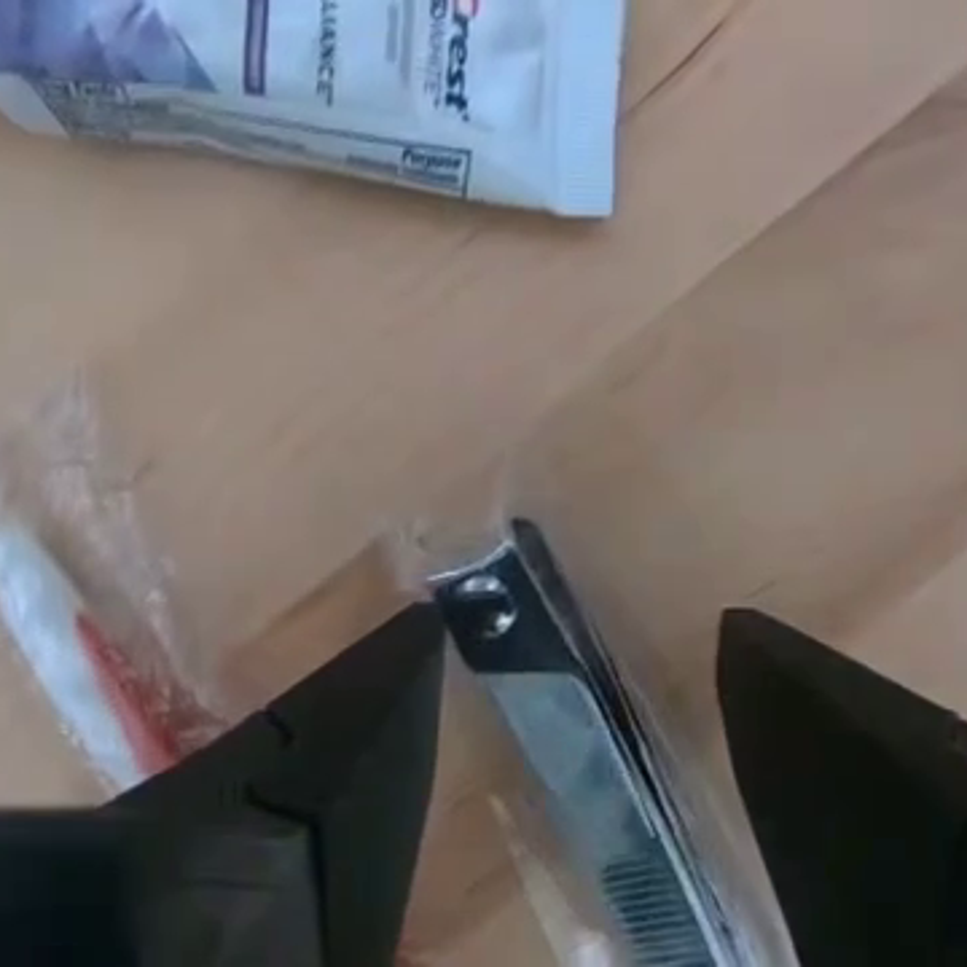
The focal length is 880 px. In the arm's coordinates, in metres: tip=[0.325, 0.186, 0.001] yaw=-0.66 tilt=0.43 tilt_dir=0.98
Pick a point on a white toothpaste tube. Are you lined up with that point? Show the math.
White toothpaste tube: at (245, 81)
Where the gripper would land: (600, 637)
Gap right in the image: about -0.045 m
Gap up in the image: about 0.070 m
Image right, in the arm's axes = (cos(yaw), sin(yaw)) = (cos(-0.66), sin(-0.66)) = (0.790, -0.613)
Image up, in the arm's axes = (-sin(yaw), cos(yaw)) = (0.613, 0.790)
Move = gap right * image right + gap up * image up = -0.045 * (0.790, -0.613) + 0.070 * (0.613, 0.790) = (0.007, 0.083) m
Goal = tip + move = (0.325, 0.186) + (0.007, 0.083) = (0.332, 0.269) m
Length of the move = sqrt(0.007^2 + 0.083^2) = 0.083 m
Lined up (within 0.02 m)? 0.083 >= 0.02, so no
